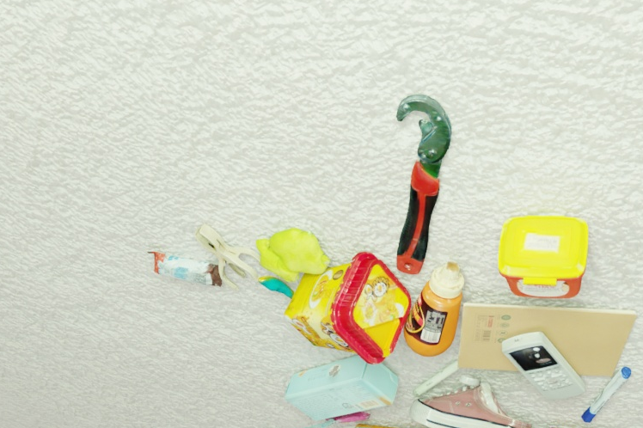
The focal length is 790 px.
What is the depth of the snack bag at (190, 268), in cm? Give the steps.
Edges: (153, 262), (220, 276)
Real span ≈ 9.3 cm
Span in pixels = √((220 − 153)² + (276 − 262)²) = 68 px
Depth = focal length × real span ÷ span in pixels = 790 × 9.3 ÷ 68 = 108.0 cm
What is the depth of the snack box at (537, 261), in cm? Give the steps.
Edges: (498, 256), (587, 256)
Real span ≈ 9.8 cm
Span in pixels = 587 − 498 = 89 px
Depth = focal length × real span ÷ span in pixels = 790 × 9.8 ÷ 89 = 87.0 cm
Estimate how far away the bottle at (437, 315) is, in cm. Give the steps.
Edges: (449, 261), (429, 356)
Real span ≈ 12.1 cm
Span in pixels = √((449 − 429)² + (356 − 261)²) = 97 px
Depth = focal length × real span ÷ span in pixels = 790 × 12.1 ÷ 97 = 98.5 cm
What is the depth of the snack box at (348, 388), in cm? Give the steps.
Edges: (284, 398), (397, 375)
Real span ≈ 17.7 cm
Span in pixels = √((397 − 284)² + (398 − 375)²) = 115 px
Depth = focal length × real span ÷ span in pixels = 790 × 17.7 ÷ 115 = 121.6 cm
